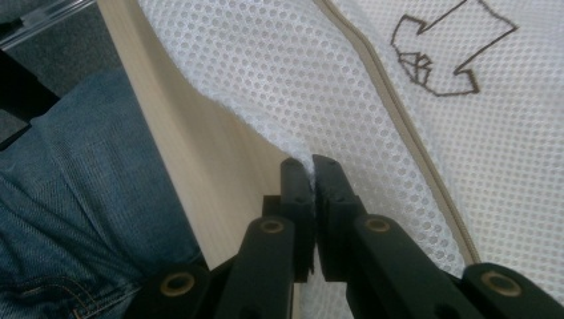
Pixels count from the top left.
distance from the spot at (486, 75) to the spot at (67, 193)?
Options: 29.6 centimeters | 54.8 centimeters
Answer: 29.6 centimeters
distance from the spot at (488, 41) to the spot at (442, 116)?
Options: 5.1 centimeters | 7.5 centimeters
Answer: 5.1 centimeters
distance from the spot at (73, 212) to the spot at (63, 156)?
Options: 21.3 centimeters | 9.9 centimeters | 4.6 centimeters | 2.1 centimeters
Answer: 4.6 centimeters
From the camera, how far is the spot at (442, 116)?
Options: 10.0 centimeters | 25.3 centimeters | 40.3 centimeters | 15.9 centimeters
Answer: 15.9 centimeters
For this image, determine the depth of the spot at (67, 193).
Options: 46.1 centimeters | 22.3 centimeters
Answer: 22.3 centimeters
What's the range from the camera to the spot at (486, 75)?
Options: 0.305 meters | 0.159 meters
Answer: 0.159 meters
